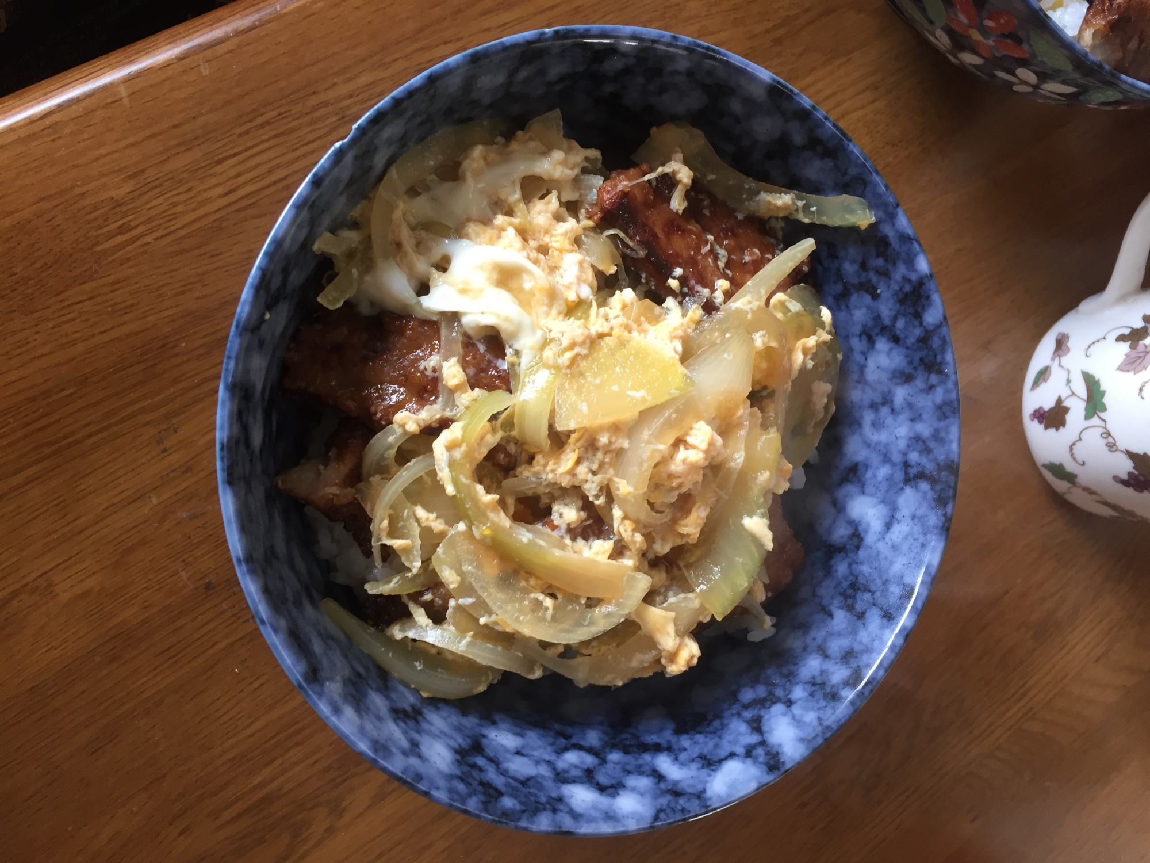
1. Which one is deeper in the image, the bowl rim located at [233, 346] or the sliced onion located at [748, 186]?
The sliced onion.
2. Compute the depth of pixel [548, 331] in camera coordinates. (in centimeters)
22.4 cm.
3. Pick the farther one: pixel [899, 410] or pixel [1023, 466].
Pixel [1023, 466].
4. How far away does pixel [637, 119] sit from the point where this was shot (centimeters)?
24.7 cm.
